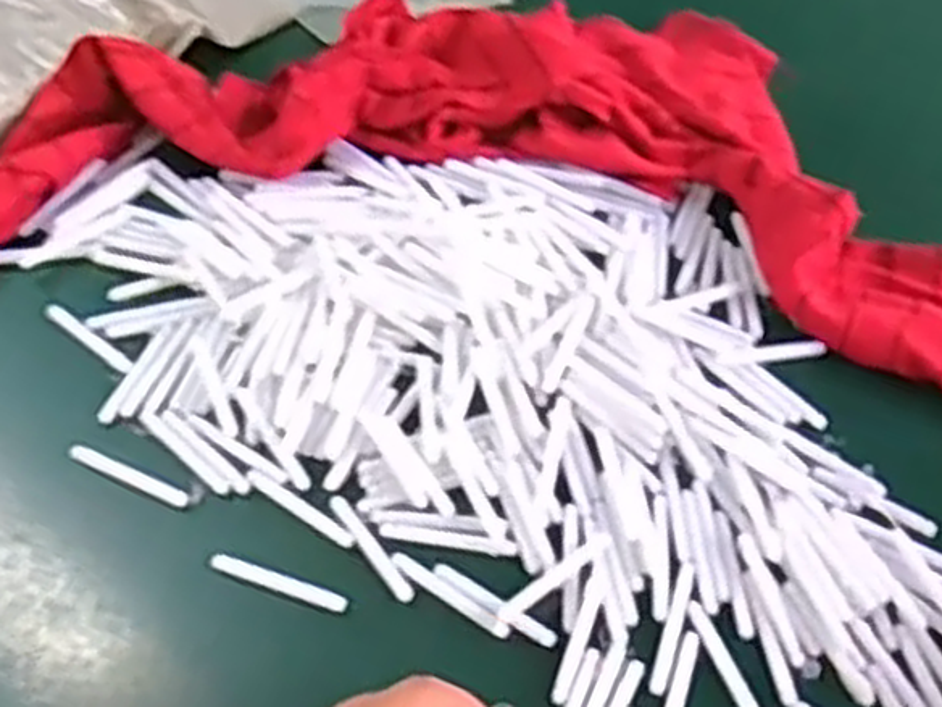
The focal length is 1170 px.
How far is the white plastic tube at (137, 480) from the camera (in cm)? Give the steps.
Opposite edges: (69, 449), (190, 504)
Real span ≈ 5.8 cm
Span in pixels = sqrt((190 - 69)^2 + (504 - 449)^2) = 133 px
Depth = focal length * real span / span in pixels = 1170 * 5.8 / 133 = 51.0 cm
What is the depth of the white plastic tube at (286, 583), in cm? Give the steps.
Opposite edges: (208, 559), (347, 608)
Real span ≈ 6.1 cm
Span in pixels = sqrt((347 - 208)^2 + (608 - 559)^2) = 147 px
Depth = focal length * real span / span in pixels = 1170 * 6.1 / 147 = 48.6 cm
